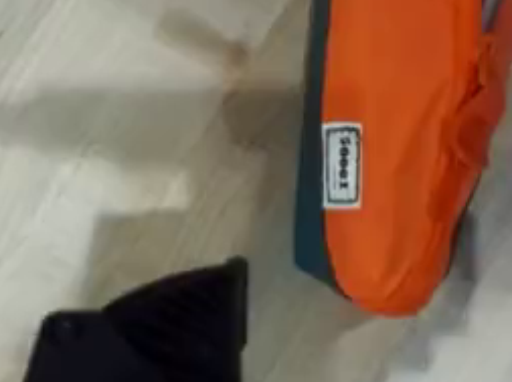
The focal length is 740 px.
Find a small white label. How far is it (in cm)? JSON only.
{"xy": [343, 132], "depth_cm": 31.8}
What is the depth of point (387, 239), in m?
0.30
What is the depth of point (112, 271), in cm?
35.2
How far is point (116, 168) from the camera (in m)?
0.35
